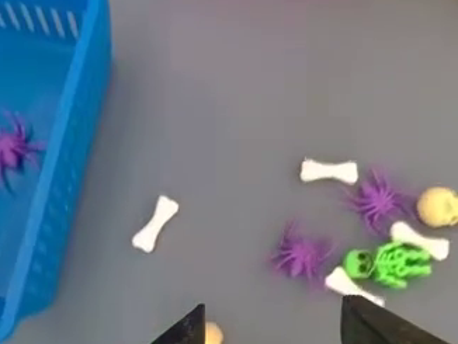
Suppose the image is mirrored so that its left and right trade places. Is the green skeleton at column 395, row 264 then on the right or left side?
left
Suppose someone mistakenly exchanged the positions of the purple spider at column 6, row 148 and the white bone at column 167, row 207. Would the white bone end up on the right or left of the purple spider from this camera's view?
left
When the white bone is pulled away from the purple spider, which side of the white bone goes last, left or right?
left
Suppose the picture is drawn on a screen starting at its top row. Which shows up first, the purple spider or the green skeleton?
the purple spider
